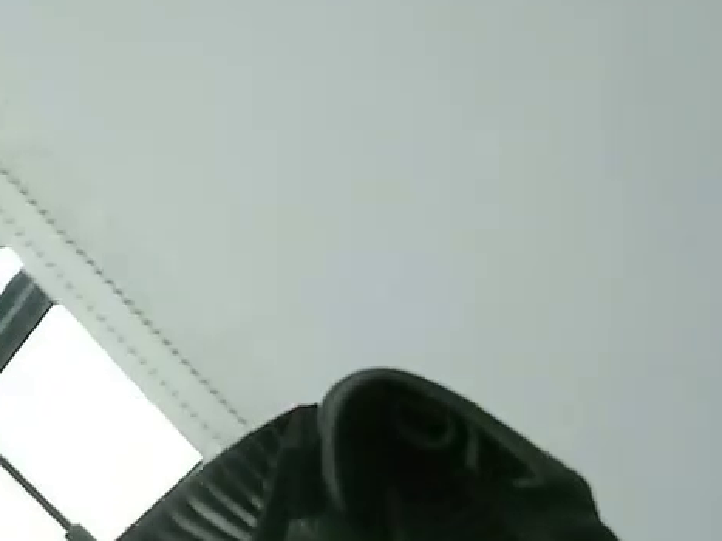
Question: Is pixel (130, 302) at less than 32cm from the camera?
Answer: no

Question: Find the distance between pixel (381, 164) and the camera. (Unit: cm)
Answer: roughly 54.7cm

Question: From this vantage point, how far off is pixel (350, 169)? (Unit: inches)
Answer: roughly 21.7in

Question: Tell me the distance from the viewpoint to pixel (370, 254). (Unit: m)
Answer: roughly 0.563m

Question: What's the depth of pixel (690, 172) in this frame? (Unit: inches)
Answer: roughly 19.9in

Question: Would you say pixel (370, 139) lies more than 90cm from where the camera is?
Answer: no

